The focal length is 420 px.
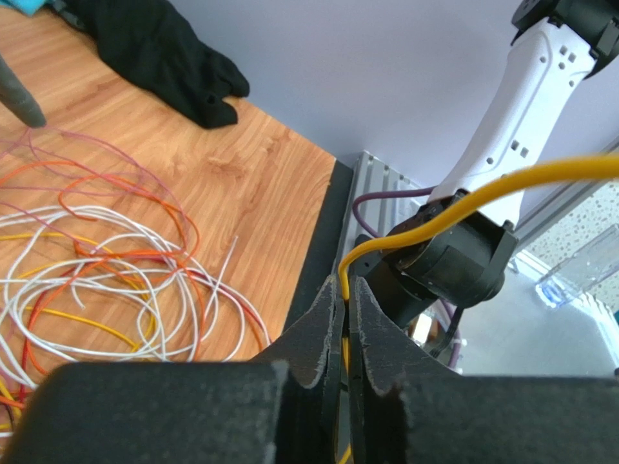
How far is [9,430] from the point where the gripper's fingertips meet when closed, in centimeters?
19.6

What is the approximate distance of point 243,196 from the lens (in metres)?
0.439

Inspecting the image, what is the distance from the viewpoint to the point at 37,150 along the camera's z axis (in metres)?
0.349

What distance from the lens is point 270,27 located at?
559mm

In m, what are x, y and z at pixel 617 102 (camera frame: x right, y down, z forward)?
(0.410, -0.173, 0.519)

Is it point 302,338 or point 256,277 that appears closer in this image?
point 302,338

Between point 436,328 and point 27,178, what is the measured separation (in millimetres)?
396

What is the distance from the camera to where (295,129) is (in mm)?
631

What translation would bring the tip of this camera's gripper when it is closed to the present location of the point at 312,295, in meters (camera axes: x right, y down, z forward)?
(-0.010, 0.040, 0.252)

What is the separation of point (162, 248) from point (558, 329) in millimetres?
572

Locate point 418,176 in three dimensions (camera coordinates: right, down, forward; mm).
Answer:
(175, -88, 656)

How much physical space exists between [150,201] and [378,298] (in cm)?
21.6

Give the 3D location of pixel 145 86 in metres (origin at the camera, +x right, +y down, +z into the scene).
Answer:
(-0.177, -0.158, 0.471)

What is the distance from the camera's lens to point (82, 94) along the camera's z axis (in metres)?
0.417

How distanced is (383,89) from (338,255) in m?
0.266

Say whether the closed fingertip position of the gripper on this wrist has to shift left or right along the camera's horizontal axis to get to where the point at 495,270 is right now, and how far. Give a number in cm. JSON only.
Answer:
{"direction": "right", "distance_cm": 13.1}

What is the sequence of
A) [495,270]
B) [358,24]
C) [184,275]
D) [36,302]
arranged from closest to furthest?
1. [36,302]
2. [495,270]
3. [184,275]
4. [358,24]

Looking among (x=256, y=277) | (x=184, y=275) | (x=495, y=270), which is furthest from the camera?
(x=256, y=277)

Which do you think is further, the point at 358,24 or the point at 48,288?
the point at 358,24

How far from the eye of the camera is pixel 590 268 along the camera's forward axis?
596 millimetres

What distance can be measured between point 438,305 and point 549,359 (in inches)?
8.09

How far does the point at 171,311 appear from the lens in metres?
0.309

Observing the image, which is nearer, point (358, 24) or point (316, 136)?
point (358, 24)

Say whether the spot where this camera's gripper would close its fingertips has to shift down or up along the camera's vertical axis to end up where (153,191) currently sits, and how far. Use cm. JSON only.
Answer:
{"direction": "up", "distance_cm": 5.6}

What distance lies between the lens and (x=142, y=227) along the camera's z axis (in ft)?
1.107

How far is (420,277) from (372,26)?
0.368 meters

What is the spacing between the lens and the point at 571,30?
13.33 inches
